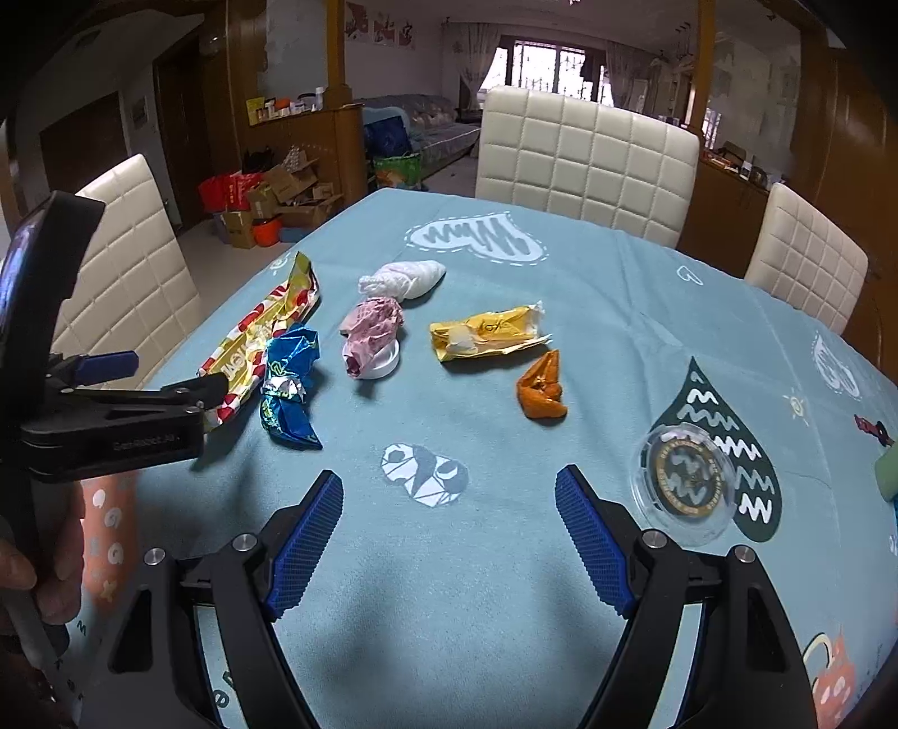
### Measuring each object's horizontal distance from the right edge of the image, which is farther, the small orange scrap at (537, 386) or the crinkled blue wrapper at (291, 355)?
The crinkled blue wrapper

### Suppose a gust pushed the yellow wrapper at (491, 332) rightward in the camera's view. Would that bring it nearer to the crinkled blue wrapper at (291, 355) side to side?
No

